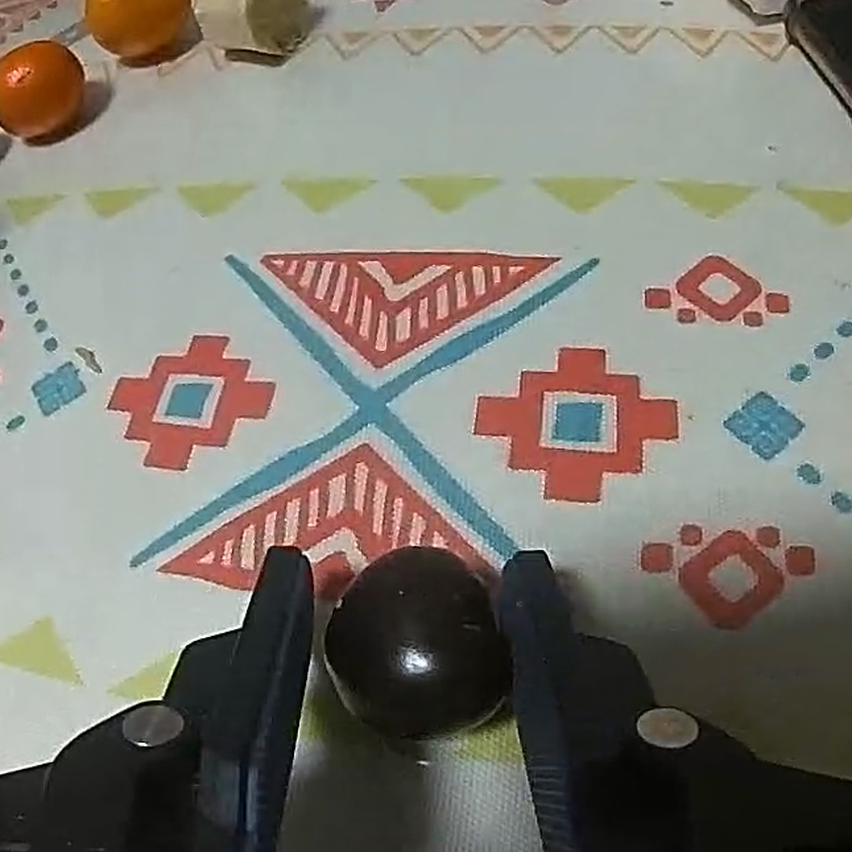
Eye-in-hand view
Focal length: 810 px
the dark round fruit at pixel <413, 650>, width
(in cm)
Approx. 2.5 centimetres.
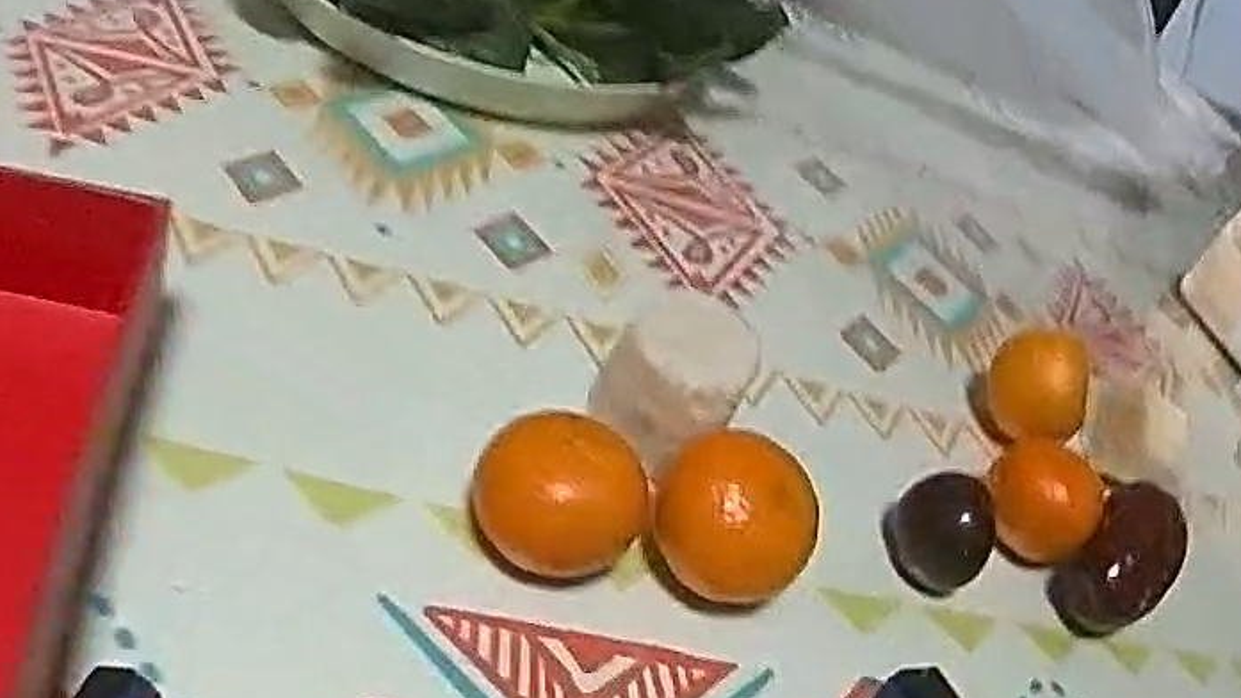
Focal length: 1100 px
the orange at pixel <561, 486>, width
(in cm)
Approx. 3.5 centimetres.
